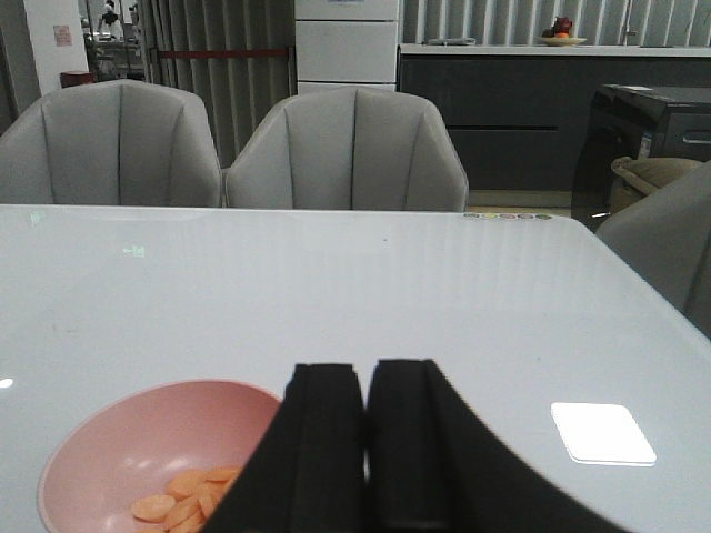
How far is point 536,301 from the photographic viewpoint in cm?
59.9

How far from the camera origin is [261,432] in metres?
0.355

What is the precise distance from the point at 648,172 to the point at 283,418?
166.5cm

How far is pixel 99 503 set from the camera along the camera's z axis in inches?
12.41

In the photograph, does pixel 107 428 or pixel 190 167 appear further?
pixel 190 167

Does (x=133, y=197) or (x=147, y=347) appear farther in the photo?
(x=133, y=197)

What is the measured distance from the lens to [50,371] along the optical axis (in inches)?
18.46

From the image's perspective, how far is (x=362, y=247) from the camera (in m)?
0.742

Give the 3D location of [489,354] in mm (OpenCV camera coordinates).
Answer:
(125, 92, 498)

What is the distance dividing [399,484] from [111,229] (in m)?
0.806

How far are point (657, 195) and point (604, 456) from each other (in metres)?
0.525

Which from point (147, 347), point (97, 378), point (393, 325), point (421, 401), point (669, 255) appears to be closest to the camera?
point (421, 401)

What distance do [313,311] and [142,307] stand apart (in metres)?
0.180

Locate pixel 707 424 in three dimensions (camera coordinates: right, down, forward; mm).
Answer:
(266, 129, 414)

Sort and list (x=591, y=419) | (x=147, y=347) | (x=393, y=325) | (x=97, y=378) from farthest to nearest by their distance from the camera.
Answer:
(x=393, y=325)
(x=147, y=347)
(x=97, y=378)
(x=591, y=419)

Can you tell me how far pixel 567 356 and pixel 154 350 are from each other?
37.4cm

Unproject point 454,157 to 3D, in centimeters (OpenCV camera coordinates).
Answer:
(19.8, -18.6, 105.6)

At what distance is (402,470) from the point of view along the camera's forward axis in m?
0.082

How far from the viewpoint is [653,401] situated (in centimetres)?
43.9

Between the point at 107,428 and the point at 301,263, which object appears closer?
the point at 107,428

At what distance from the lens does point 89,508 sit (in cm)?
30.8

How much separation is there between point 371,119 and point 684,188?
0.606 meters

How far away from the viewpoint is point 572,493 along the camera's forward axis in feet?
1.140
